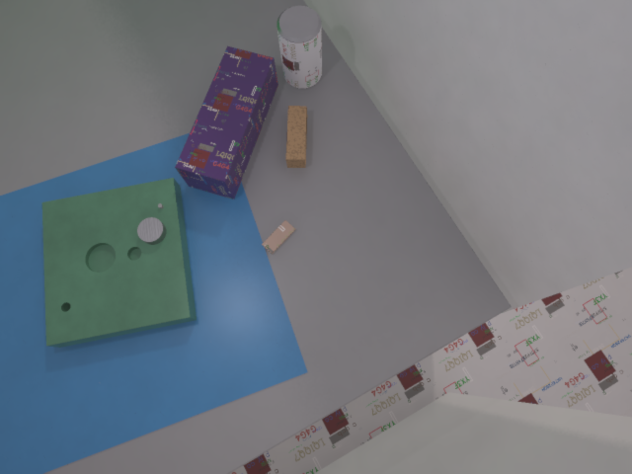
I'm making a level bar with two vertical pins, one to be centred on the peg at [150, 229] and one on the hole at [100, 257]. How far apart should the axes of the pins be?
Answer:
8.3 cm.
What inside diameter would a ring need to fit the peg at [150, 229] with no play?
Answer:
3.7 cm.
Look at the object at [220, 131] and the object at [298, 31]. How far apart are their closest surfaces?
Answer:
1.4 cm.
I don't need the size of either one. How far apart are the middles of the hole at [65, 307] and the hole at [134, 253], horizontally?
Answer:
11.8 cm.
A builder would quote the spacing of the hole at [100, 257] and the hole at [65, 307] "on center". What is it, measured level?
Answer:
8.2 cm.
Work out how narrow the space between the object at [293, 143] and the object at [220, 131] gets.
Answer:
3.7 cm.
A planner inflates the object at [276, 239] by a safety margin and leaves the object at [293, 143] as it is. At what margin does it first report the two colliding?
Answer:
9.1 cm.
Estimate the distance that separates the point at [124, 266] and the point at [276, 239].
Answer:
22.3 cm.
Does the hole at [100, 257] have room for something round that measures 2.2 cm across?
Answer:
Yep.
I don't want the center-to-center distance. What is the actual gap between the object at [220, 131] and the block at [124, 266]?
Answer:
1.3 cm.
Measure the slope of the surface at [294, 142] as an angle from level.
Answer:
0°.
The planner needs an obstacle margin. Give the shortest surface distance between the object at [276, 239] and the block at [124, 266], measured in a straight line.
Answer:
11.2 cm.
